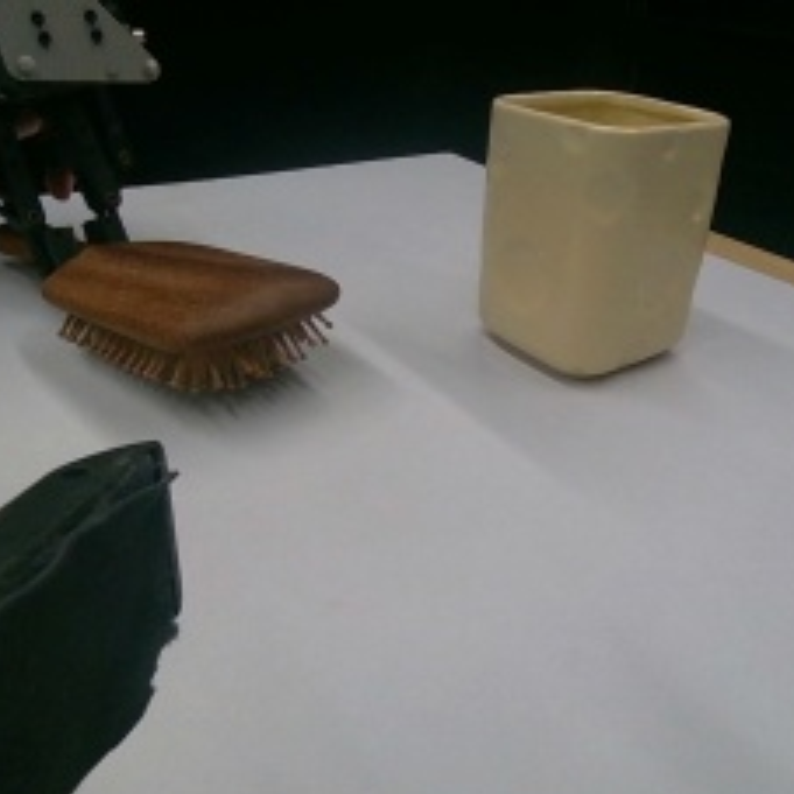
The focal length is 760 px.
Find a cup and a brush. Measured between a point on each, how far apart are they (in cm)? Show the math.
Cup: pixel (599, 225), depth ~ 30.0 cm
Brush: pixel (187, 292), depth ~ 29.5 cm
Difference across the image ~ 16.4 cm
Depth difference = 30.0 - 29.5 = 0.5 cm
Straight-line distance = sqrt(difference across the image**2 + depth difference**2) = sqrt(16.4**2 + 0.5**2) = 16.4 cm
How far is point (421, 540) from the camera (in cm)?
24.6
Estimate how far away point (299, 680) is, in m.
0.197
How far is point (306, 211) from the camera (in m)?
0.535
